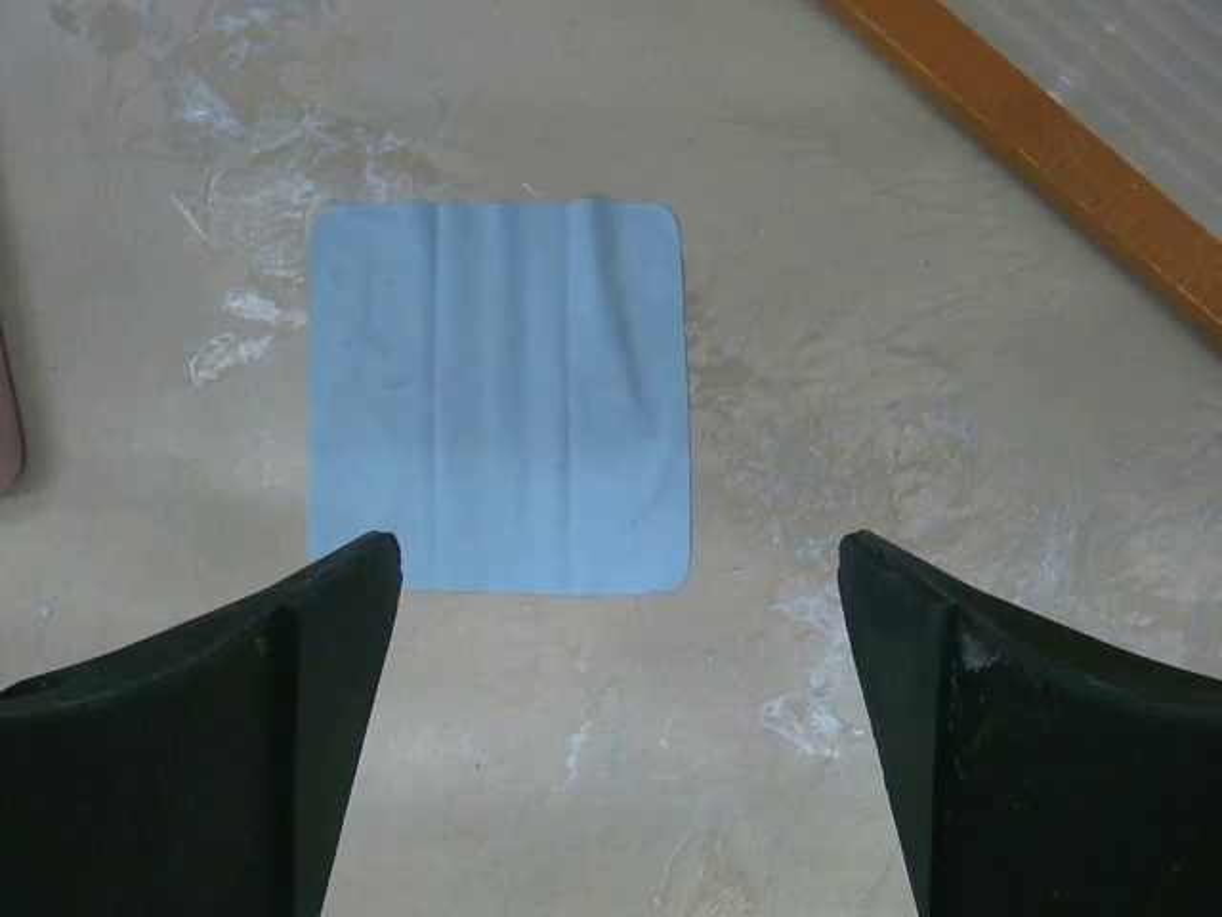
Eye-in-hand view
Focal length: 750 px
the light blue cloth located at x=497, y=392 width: 13 cm
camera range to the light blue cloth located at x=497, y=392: 26 cm
